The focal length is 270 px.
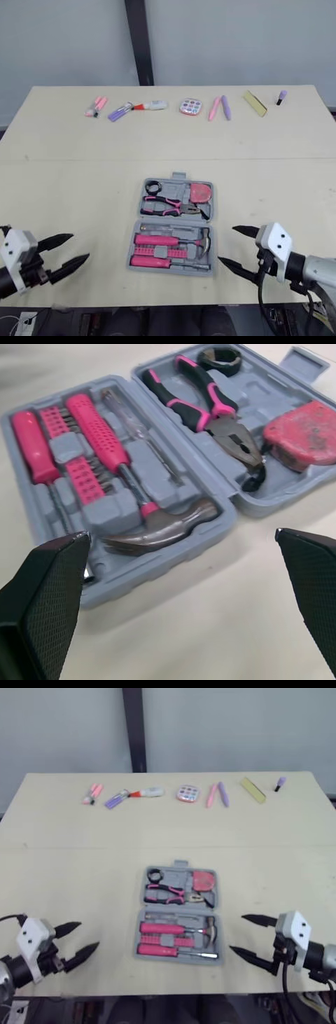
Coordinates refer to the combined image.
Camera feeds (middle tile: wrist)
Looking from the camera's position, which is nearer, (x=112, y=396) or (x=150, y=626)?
(x=150, y=626)

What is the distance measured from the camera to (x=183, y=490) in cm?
19.9

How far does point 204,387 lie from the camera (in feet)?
0.854

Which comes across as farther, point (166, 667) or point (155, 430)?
point (155, 430)

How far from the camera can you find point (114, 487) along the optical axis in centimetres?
20.6

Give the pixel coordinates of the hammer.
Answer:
(162, 522)

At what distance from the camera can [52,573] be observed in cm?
6.9

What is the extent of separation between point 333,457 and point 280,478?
38 mm

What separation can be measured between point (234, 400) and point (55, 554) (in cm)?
22.7

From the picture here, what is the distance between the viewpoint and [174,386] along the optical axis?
0.910 feet

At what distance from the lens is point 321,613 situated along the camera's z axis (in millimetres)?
77

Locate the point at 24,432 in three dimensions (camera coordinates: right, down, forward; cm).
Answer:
(-12.4, -6.9, 23.3)

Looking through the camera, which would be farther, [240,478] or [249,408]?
[249,408]

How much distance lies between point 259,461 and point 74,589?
170mm

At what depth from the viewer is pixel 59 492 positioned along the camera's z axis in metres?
0.201

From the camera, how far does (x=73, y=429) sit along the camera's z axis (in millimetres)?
242

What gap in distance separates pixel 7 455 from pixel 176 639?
212 millimetres

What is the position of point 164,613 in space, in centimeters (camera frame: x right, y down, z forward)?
(-0.2, 5.8, 15.8)
